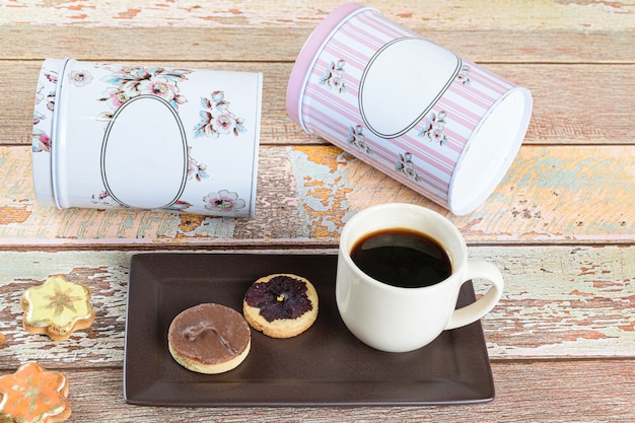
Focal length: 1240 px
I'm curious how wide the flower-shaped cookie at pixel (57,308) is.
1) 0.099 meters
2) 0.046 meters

2

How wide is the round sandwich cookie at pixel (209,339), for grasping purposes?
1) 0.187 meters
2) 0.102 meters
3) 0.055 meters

3

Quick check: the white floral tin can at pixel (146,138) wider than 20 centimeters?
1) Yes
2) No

2

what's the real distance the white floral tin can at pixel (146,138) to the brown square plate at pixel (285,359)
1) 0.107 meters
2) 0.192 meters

2

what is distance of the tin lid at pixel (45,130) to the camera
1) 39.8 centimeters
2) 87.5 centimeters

2

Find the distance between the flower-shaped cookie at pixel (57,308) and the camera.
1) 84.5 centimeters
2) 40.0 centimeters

1

